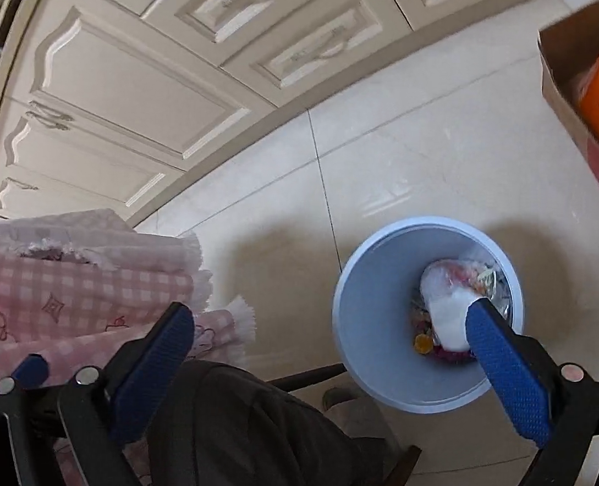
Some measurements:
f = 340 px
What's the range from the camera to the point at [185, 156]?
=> ~100.5cm
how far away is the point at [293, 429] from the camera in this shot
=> ~31.4cm
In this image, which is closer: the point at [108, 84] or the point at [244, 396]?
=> the point at [244, 396]
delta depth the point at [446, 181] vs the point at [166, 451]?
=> ~41.1cm
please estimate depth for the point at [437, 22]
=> ~62.8cm
